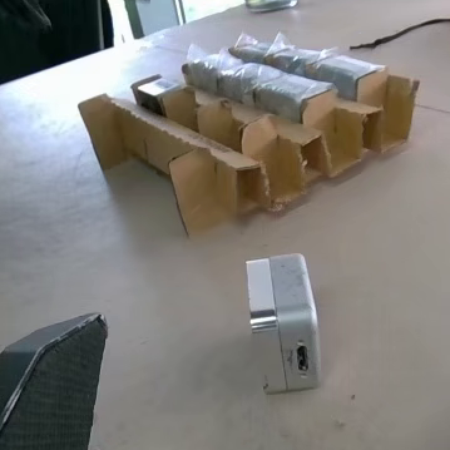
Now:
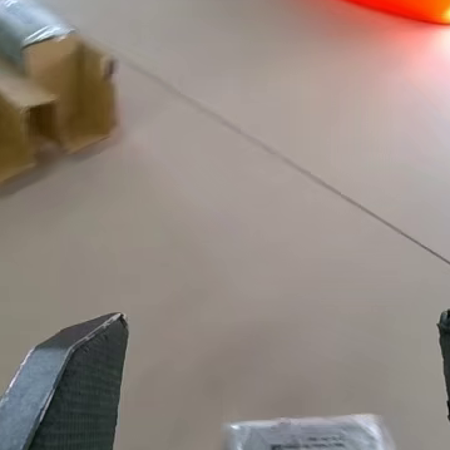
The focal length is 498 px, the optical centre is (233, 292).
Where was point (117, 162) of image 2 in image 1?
[414, 157]
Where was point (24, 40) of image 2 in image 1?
[355, 76]
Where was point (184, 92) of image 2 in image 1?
[448, 111]
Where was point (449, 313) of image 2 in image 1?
on the gripper
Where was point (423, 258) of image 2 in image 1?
out of view
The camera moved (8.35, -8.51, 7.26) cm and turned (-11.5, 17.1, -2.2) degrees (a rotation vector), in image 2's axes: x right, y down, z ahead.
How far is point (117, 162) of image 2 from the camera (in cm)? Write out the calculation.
Match in image 1: (414, 157)
Lens distortion: small
Without the rotation = (414, 157) rotated by (11.5, -17.1, 2.2) degrees = (272, 59)
Parallax in x = 272 - 117 = 155 px
Pixels from centre = 272 - 233 = 39 px
Depth = (focal length * move right - pixels from centre * move ahead) / parallax = (498 * 8.35 - 39 * 7.26) / 155 = (4158.3 - 283.14) / 155 = 3875.16 / 155 = 25.0 cm
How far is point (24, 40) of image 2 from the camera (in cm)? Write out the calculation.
Match in image 1: (355, 76)
Lens distortion: small
Without the rotation = (355, 76) rotated by (11.5, -17.1, 2.2) degrees = (220, -44)
Parallax in x = 220 - 24 = 196 px
Pixels from centre = 220 - 233 = -13 px
Depth = (focal length * move right - pixels from centre * move ahead) / parallax = (498 * 8.35 - (-13) * 7.26) / 196 = (4158.3 - (-94.38)) / 196 = 4252.68 / 196 = 21.7 cm
